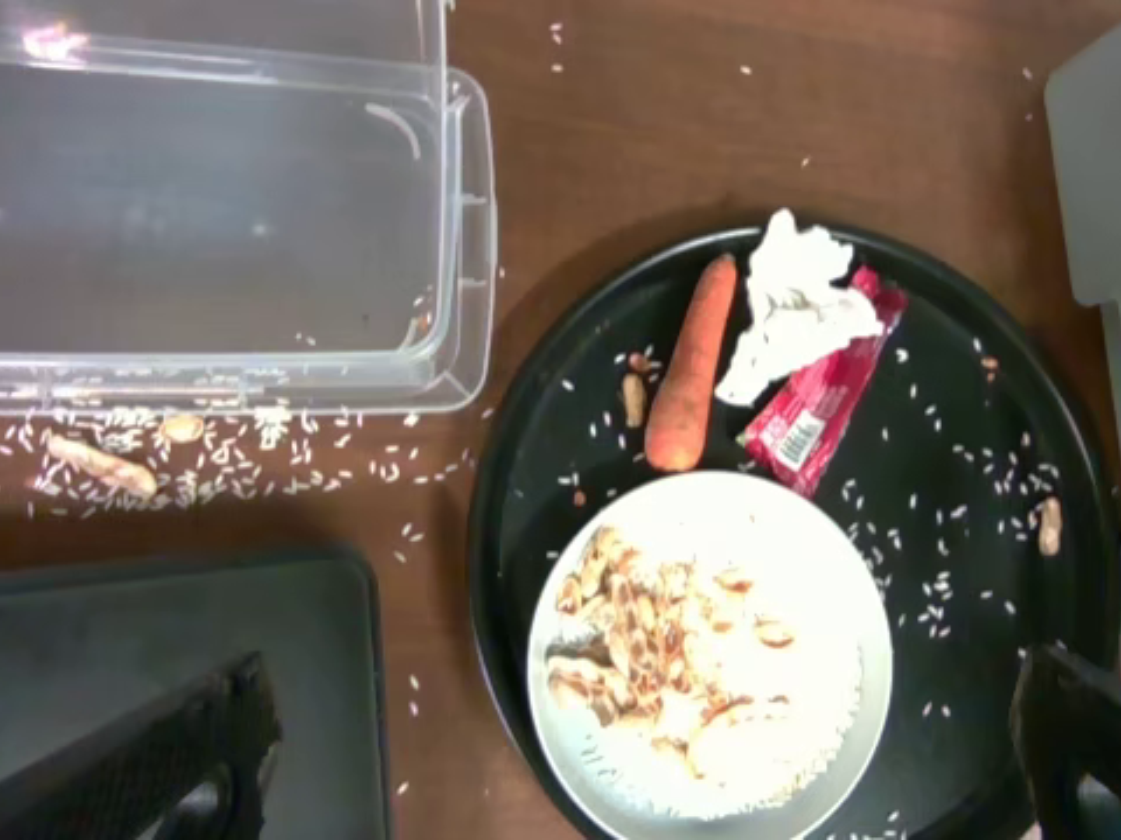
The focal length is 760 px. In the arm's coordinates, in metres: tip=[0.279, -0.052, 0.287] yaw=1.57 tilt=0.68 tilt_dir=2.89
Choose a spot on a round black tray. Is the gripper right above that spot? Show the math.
Round black tray: at (940, 789)
Where the gripper would land: (530, 601)
Offset right in the image ≈ 0.224 m
Offset up in the image ≈ -0.099 m
Image right, in the arm's axes = (cos(yaw), sin(yaw)) = (cos(1.57), sin(1.57)) = (0.001, 1.000)
Image up, in the arm's axes = (-sin(yaw), cos(yaw)) = (-1.000, 0.001)
Move = offset right × image right + offset up × image up = 0.224 × (0.001, 1.000) + (-0.099) × (-1.000, 0.001) = (0.099, 0.224) m
New position = tip + move = (0.279, -0.052) + (0.099, 0.224) = (0.378, 0.172) m
Length of the move = √(0.099² + 0.224²) = 0.245 m
Lined up (within 0.02 m)? 0.245 ≥ 0.02, so no
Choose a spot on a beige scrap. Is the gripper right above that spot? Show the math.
Beige scrap: at (129, 477)
Where the gripper would land: (530, 601)
Offset right in the image ≈ -0.188 m
Offset up in the image ≈ 0.056 m
Image right, in the arm's axes = (cos(yaw), sin(yaw)) = (cos(1.57), sin(1.57)) = (0.001, 1.000)
Image up, in the arm's axes = (-sin(yaw), cos(yaw)) = (-1.000, 0.001)
Move = offset right × image right + offset up × image up = -0.188 × (0.001, 1.000) + 0.056 × (-1.000, 0.001) = (-0.056, -0.188) m
New position = tip + move = (0.279, -0.052) + (-0.056, -0.188) = (0.223, -0.240) m
Length of the move = √((-0.056)² + (-0.188)²) = 0.196 m
Lined up (within 0.02 m)? 0.196 ≥ 0.02, so no
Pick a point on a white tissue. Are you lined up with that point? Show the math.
White tissue: at (809, 316)
Where the gripper would land: (530, 601)
Offset right in the image ≈ 0.140 m
Offset up in the image ≈ 0.150 m
Image right, in the arm's axes = (cos(yaw), sin(yaw)) = (cos(1.57), sin(1.57)) = (0.001, 1.000)
Image up, in the arm's axes = (-sin(yaw), cos(yaw)) = (-1.000, 0.001)
Move = offset right × image right + offset up × image up = 0.140 × (0.001, 1.000) + 0.150 × (-1.000, 0.001) = (-0.150, 0.140) m
New position = tip + move = (0.279, -0.052) + (-0.150, 0.140) = (0.129, 0.088) m
Length of the move = √((-0.150)² + 0.140²) = 0.205 m
Lined up (within 0.02 m)? 0.205 ≥ 0.02, so no
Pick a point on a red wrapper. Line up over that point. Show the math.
Red wrapper: at (795, 435)
Where the gripper would land: (530, 601)
Offset right in the image ≈ 0.139 m
Offset up in the image ≈ 0.090 m
Image right, in the arm's axes = (cos(yaw), sin(yaw)) = (cos(1.57), sin(1.57)) = (0.001, 1.000)
Image up, in the arm's axes = (-sin(yaw), cos(yaw)) = (-1.000, 0.001)
Move = offset right × image right + offset up × image up = 0.139 × (0.001, 1.000) + 0.090 × (-1.000, 0.001) = (-0.090, 0.139) m
New position = tip + move = (0.279, -0.052) + (-0.090, 0.139) = (0.189, 0.087) m
Length of the move = √((-0.090)² + 0.139²) = 0.166 m
Lined up to begin with (within 0.02 m)? 0.166 ≥ 0.02, so no
